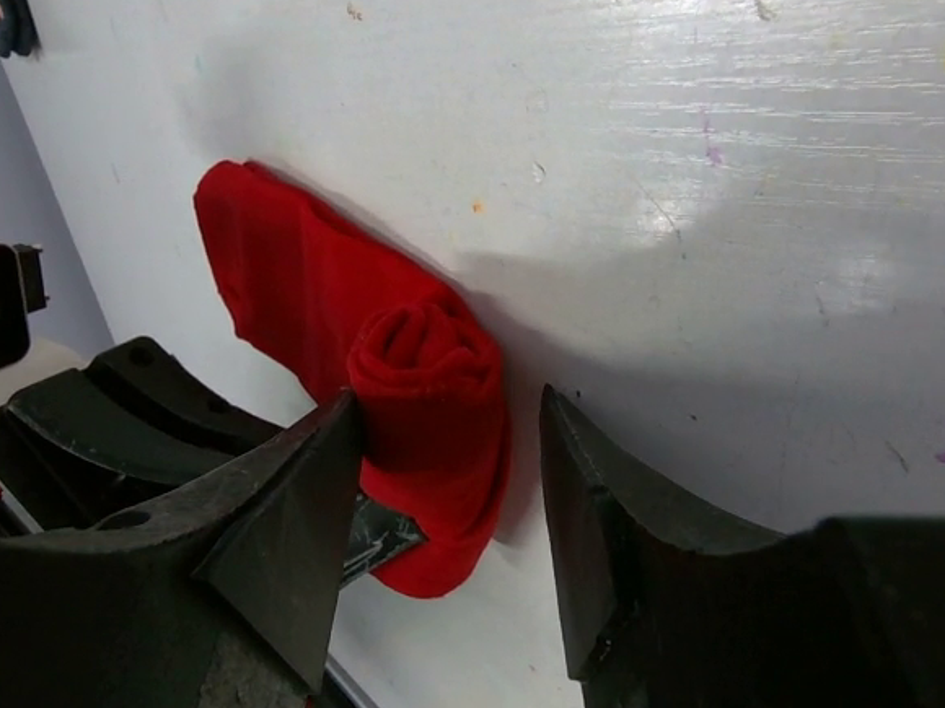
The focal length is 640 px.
Gripper needs to go left or right to reach the red fabric sock near (x=318, y=297)?
(A) left
(B) right
(A)
Quick check: fingertips to the red fabric sock near (x=318, y=297), along the approach axis, how far?
(A) 7.8 centimeters
(B) 3.1 centimeters
(C) 5.0 centimeters
(D) 12.4 centimeters
(C)
